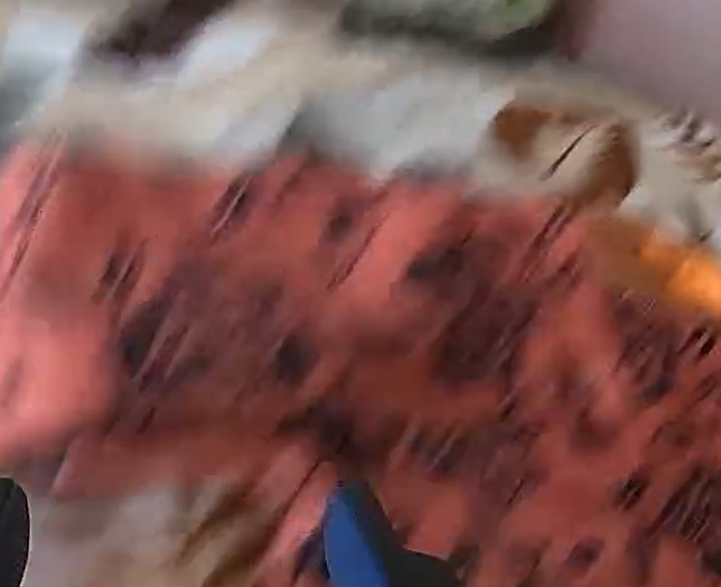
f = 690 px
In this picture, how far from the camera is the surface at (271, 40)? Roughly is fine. Estimated at 39 centimeters.
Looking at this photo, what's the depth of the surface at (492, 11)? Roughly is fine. Approximately 45 centimeters.
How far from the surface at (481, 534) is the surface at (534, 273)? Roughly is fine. I'd say 13 centimeters.
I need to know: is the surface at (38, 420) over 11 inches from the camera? No.
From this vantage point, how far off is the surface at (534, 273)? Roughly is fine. Close to 32 centimeters.
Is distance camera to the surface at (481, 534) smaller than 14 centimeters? No.
